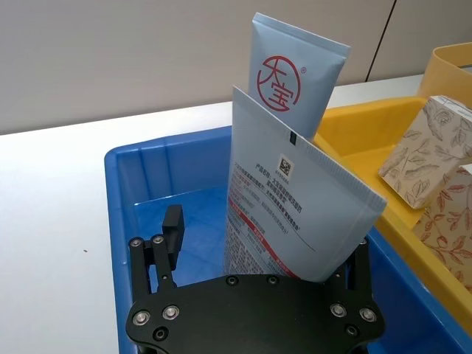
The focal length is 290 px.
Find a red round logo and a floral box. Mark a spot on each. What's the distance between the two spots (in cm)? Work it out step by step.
Red round logo: at (277, 77), depth ≈ 20.7 cm
Floral box: at (435, 145), depth ≈ 28.3 cm
Difference in the image plane ≈ 17.2 cm
Depth difference = 28.3 − 20.7 = 7.6 cm
Straight-line distance = √(difference in the image plane² + depth difference²) = √(17.2² + 7.6²) = 18.8 cm
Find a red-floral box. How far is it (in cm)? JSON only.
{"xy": [443, 228], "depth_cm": 23.6}
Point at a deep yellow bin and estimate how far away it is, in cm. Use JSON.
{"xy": [359, 134], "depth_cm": 35.9}
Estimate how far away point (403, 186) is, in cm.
31.7
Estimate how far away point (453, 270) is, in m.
0.23
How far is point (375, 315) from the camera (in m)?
0.11
